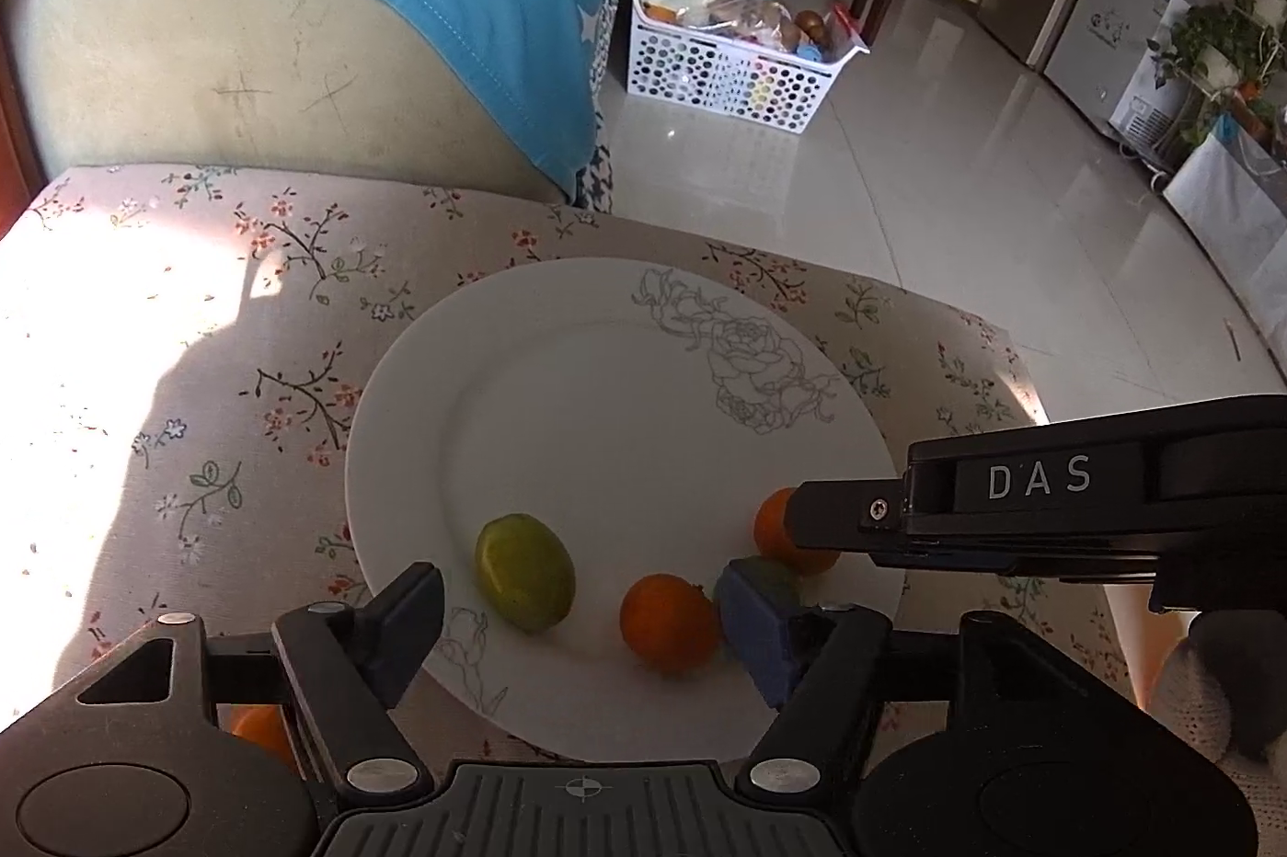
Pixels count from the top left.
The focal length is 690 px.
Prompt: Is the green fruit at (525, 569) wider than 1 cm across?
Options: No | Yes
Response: Yes

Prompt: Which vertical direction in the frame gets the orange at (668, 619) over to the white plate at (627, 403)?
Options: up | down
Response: up

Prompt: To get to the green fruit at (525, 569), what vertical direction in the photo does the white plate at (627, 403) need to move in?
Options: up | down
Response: down

